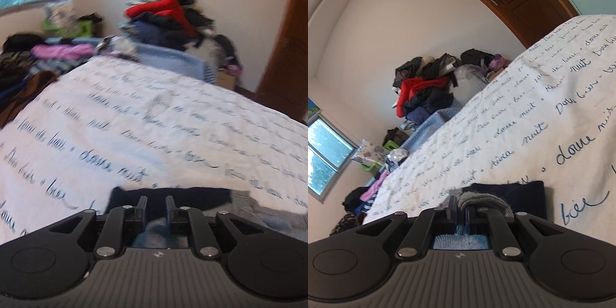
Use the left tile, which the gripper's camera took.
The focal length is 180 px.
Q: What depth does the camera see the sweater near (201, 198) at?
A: Close to 20.9 cm.
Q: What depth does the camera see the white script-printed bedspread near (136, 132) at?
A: Close to 28.5 cm.
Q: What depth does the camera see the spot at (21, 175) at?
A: Close to 19.3 cm.
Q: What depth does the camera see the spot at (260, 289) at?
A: Close to 3.5 cm.
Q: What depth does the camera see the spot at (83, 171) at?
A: Close to 21.7 cm.
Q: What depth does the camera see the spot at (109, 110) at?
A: Close to 31.5 cm.
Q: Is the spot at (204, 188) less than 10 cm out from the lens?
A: No.
